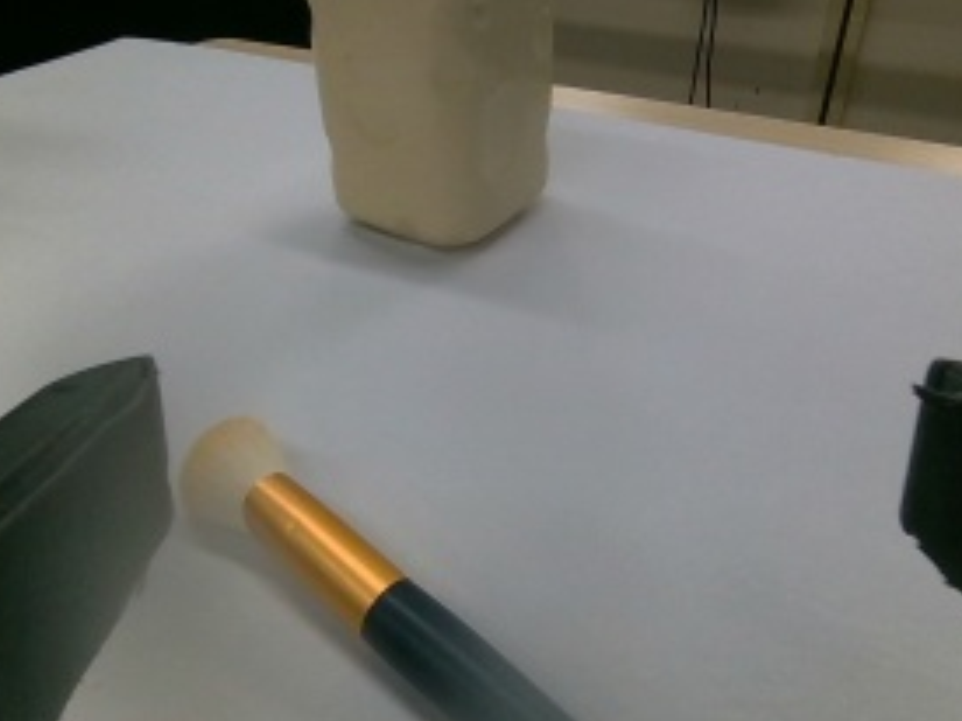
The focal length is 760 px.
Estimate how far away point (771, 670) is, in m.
0.17
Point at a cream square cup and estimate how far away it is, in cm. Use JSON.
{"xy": [432, 8], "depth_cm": 26.5}
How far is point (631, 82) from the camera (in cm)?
155.1
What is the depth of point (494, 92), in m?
0.29
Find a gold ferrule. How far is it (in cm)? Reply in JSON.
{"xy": [344, 568], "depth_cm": 17.4}
